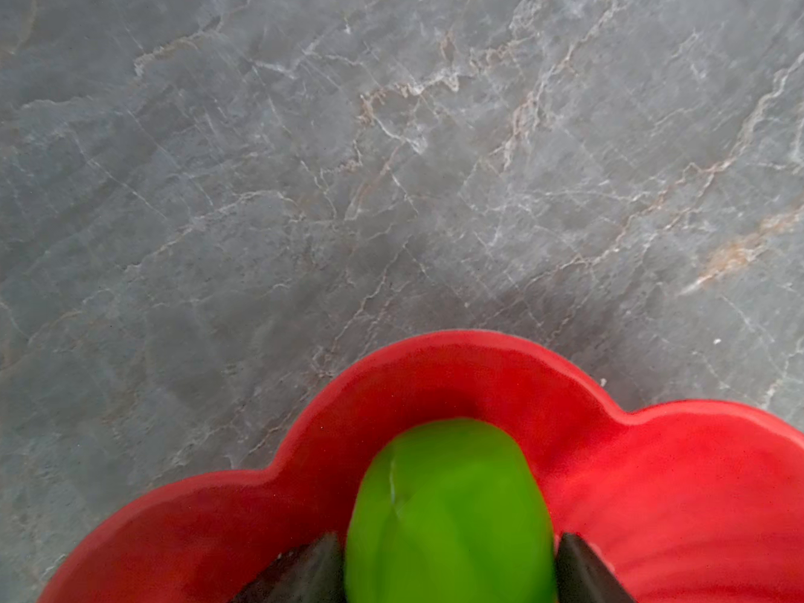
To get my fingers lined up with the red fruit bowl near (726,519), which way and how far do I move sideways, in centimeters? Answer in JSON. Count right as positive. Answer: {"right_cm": 8.5}
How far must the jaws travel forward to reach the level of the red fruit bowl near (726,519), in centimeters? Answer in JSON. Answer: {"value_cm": 2.2}
